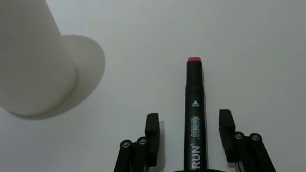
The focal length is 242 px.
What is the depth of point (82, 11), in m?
0.280
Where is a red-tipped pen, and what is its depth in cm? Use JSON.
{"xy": [194, 109], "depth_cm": 17.6}
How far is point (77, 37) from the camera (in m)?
0.254
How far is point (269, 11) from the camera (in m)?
0.263
